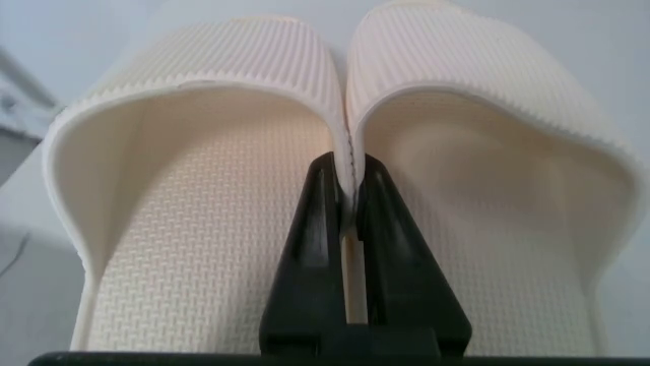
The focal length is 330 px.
| camera-to-pixel <156, 22> distance (cm) | 29.8 |
